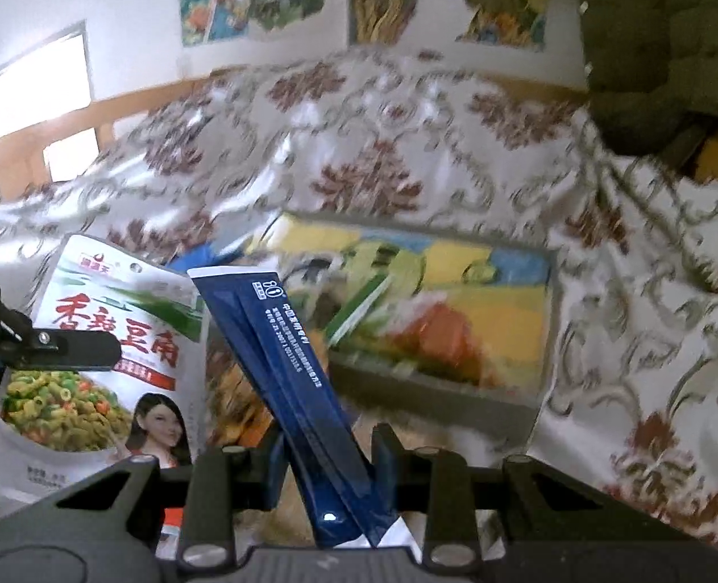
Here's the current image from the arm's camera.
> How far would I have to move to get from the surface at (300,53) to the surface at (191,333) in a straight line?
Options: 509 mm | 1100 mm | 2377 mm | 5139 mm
1100 mm
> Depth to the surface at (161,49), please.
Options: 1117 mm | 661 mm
1117 mm
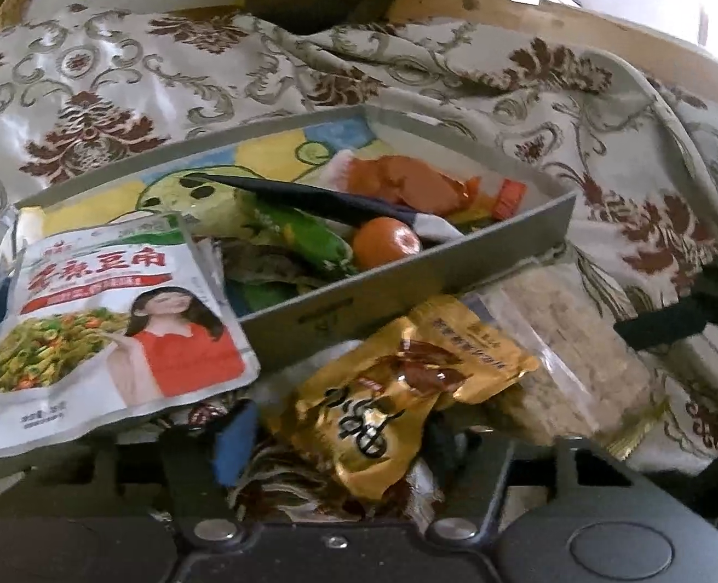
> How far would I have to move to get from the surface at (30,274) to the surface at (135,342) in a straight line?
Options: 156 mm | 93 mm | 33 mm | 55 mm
93 mm
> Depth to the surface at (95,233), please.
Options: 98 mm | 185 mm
185 mm
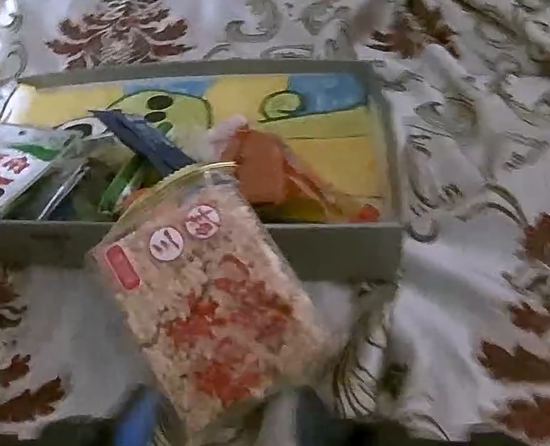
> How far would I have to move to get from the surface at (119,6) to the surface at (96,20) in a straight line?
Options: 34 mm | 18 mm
34 mm
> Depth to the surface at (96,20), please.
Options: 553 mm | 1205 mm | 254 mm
553 mm
